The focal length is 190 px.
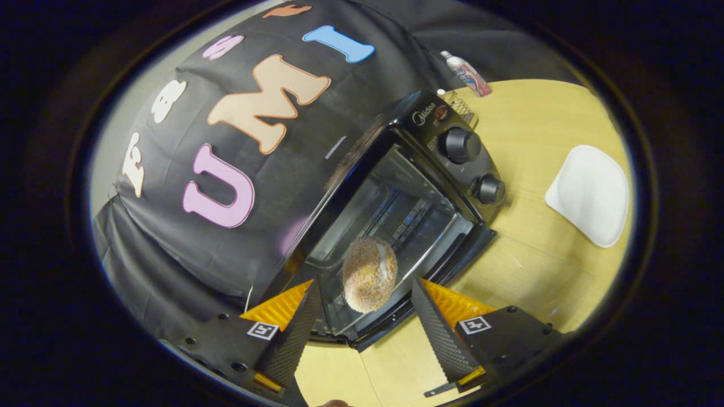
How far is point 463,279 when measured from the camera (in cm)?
18.3

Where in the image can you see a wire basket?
(462, 107)

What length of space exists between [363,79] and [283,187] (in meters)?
0.52

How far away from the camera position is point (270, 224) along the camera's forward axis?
610mm

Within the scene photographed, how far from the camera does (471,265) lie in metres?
0.19

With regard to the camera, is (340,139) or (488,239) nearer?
(488,239)

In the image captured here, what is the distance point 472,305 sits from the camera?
0.09m

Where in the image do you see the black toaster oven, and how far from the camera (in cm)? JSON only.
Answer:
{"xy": [430, 121], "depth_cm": 12.3}

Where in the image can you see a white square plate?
(589, 195)

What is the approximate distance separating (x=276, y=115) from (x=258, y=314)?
1.961 ft

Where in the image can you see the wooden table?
[537, 260]

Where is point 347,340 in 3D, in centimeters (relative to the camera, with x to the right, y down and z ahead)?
(-2.5, 19.2, 18.1)

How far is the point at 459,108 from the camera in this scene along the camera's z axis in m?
0.33

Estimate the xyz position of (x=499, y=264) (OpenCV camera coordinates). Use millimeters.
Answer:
(149, 68, 160)

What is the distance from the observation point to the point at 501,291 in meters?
0.14

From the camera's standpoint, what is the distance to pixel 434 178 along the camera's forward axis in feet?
0.50

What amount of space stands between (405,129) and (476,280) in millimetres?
193

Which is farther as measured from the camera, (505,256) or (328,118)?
(328,118)

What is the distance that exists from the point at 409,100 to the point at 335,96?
51.1cm

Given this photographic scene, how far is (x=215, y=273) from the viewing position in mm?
609

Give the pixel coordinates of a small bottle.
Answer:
(466,73)

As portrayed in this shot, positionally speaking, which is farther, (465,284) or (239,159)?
(239,159)
